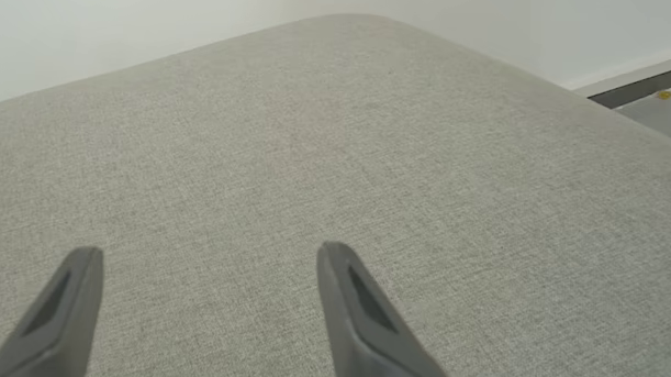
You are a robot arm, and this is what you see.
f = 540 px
[INFO] the point at column 630, row 69 distance from lens: 99cm
[INFO] the point at column 471, row 351 z distance from camera: 21cm
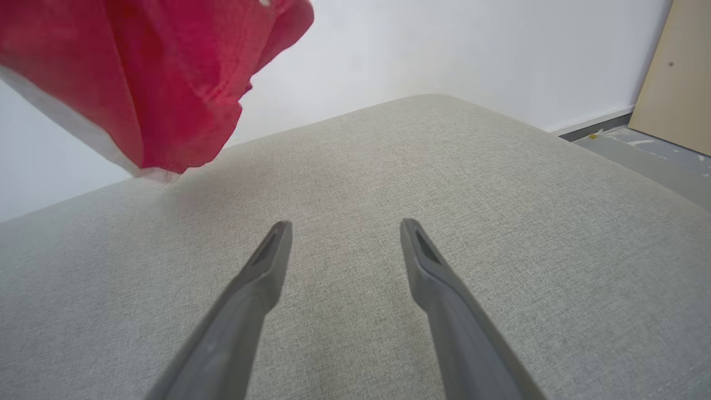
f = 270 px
[INFO] the point at column 354, row 154 distance from lens: 32cm
[INFO] the point at column 95, row 281 z distance from camera: 23cm
